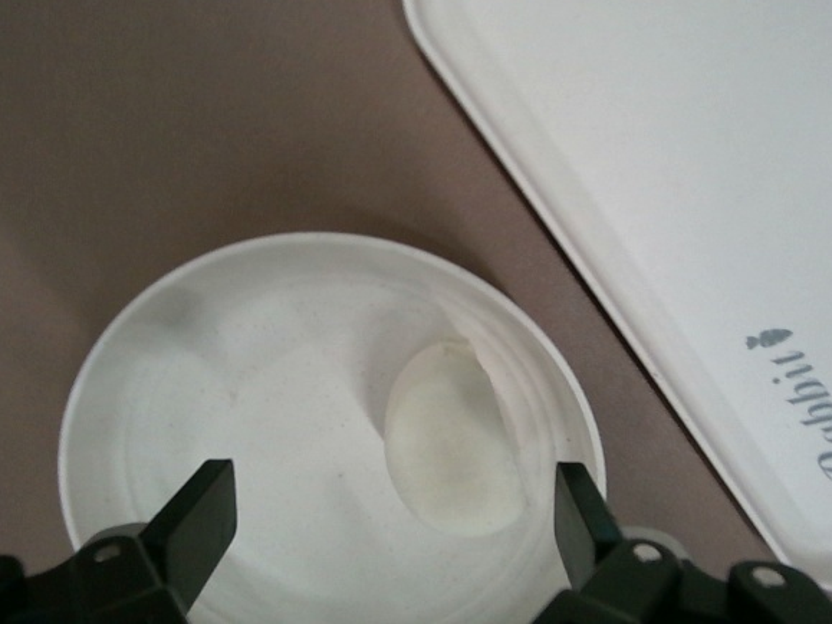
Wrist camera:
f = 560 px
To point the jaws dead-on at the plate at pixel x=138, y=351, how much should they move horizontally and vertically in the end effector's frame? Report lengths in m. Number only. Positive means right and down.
(-0.095, -0.035)
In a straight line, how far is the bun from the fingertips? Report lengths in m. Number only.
0.027
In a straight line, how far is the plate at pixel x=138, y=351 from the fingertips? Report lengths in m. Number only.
0.108
